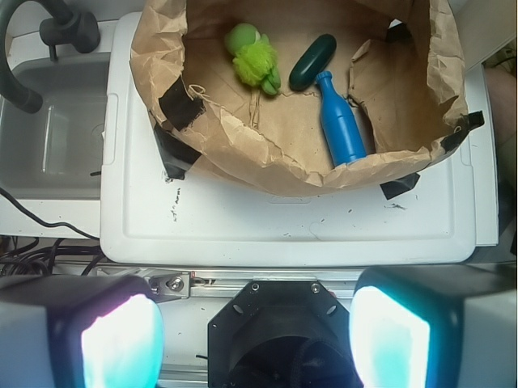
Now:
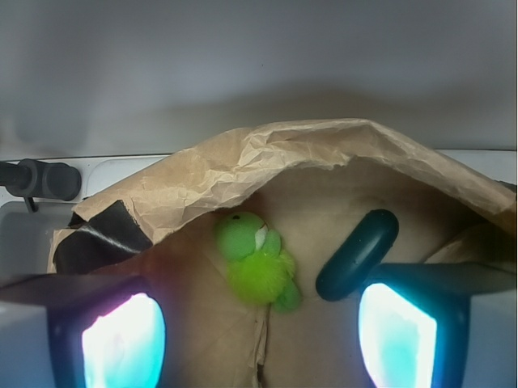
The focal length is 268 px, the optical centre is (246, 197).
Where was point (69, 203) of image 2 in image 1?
[87, 54]
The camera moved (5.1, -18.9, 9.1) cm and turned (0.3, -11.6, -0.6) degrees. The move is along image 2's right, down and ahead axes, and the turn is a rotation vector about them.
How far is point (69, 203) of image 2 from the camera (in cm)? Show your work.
In image 1: (87, 54)
Lens distortion: too large to triangulate
Estimated depth ~ 27.0 cm
